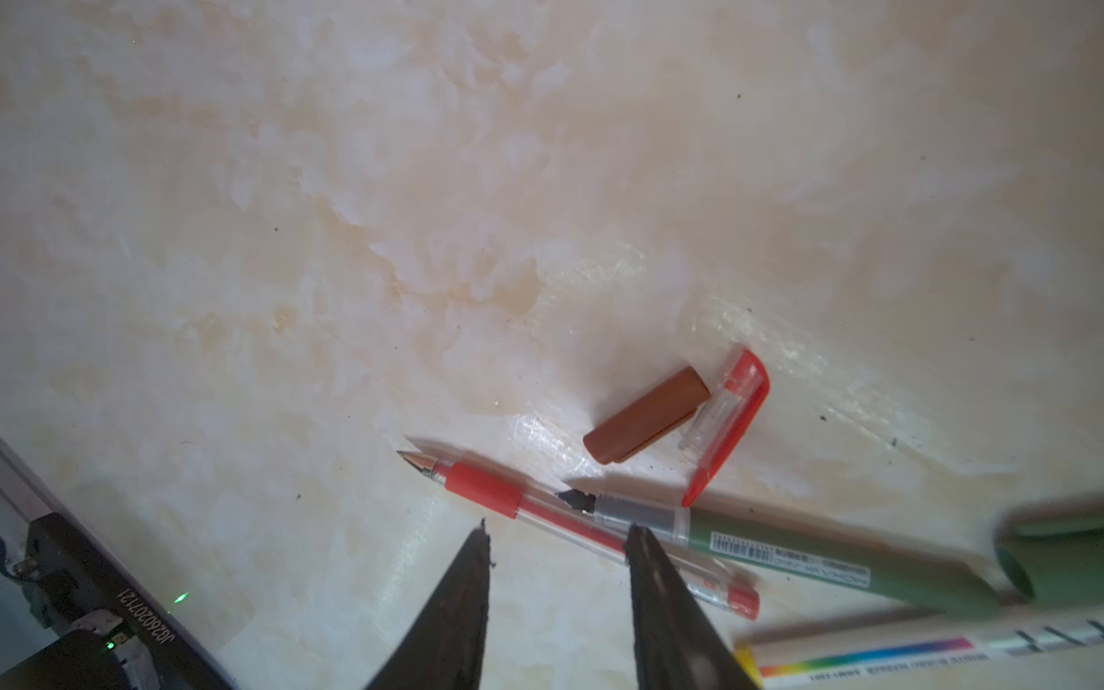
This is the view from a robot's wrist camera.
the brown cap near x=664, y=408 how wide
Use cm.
1.3 cm.

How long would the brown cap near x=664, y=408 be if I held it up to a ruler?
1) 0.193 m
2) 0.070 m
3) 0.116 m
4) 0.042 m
4

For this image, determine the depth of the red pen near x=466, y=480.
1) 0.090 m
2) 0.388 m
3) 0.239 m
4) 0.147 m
4

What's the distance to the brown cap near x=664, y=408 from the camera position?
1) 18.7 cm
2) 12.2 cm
2

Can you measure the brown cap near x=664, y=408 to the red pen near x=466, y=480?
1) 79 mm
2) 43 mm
1

